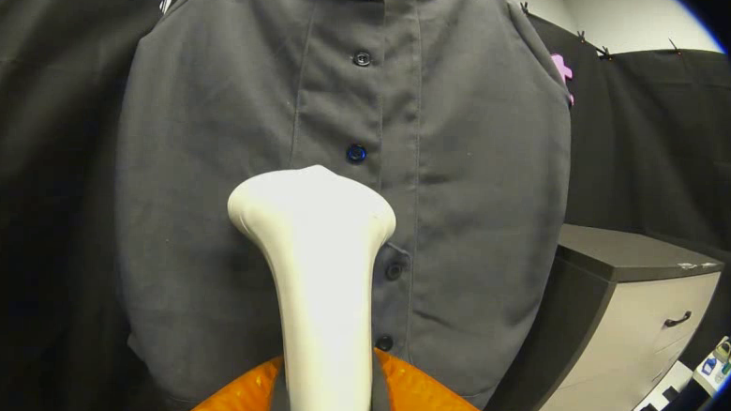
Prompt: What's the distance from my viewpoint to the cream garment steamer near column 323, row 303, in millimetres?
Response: 116

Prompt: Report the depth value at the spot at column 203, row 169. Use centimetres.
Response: 21.1

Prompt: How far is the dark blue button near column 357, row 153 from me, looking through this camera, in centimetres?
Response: 24.2

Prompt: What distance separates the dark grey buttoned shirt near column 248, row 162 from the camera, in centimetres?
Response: 22.6

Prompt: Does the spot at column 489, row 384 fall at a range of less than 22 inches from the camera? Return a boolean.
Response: True

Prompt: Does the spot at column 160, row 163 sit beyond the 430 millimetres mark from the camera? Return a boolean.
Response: False

